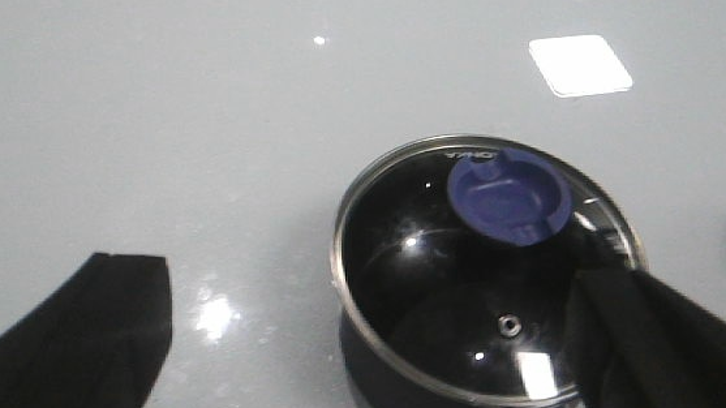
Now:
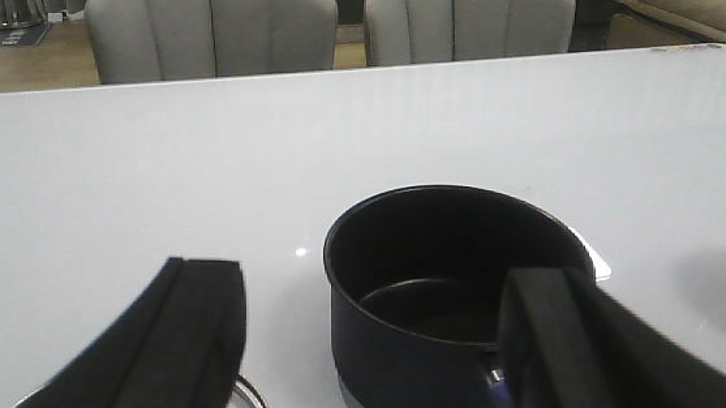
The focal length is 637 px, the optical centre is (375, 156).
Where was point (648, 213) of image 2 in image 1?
[710, 144]
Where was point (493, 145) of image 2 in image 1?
[542, 31]
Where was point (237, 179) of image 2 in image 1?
[245, 66]
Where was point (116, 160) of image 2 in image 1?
[108, 31]
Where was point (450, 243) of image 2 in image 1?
hidden
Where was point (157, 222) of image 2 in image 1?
[153, 124]
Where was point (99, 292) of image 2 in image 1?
[91, 220]
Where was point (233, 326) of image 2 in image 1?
on the gripper
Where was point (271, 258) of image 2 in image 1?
[279, 185]
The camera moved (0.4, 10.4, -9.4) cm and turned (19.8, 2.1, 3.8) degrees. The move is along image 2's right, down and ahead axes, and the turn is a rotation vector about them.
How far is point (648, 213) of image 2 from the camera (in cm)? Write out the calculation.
Match in image 1: (710, 144)
Lens distortion: small
Without the rotation = (710, 144) rotated by (-19.8, -2.1, -3.8) degrees = (702, 347)
Disparity in y = 347 - 213 = 134 px
Pixels from centre = 347 - 156 = 191 px
Depth = (focal length * move down - pixels from centre * move ahead) / disparity = (637 * 10.4 - 191 * (-9.4)) / 134 = (6624.8 - (-1795.4)) / 134 = 8420.2 / 134 = 62.8 cm
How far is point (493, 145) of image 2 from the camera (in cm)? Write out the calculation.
Match in image 1: (542, 31)
Lens distortion: small
Without the rotation = (542, 31) rotated by (-19.8, -2.1, -3.8) degrees = (514, 244)
Disparity in y = 244 - 145 = 99 px
Pixels from centre = 244 - 156 = 88 px
Depth = (focal length * move down - pixels from centre * move ahead) / disparity = (637 * 10.4 - 88 * (-9.4)) / 99 = (6624.8 - (-827.2)) / 99 = 7452 / 99 = 75.3 cm
